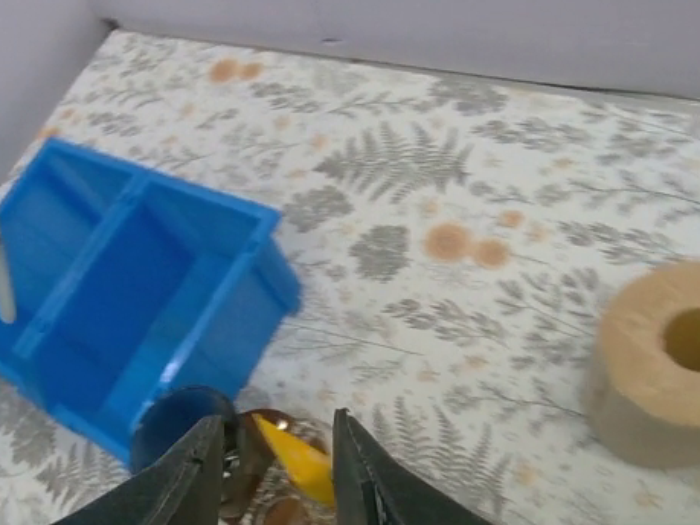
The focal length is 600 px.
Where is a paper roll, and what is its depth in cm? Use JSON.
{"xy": [676, 391], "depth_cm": 33.2}
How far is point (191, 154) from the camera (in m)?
0.697
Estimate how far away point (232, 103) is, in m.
0.708
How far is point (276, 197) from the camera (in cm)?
62.8
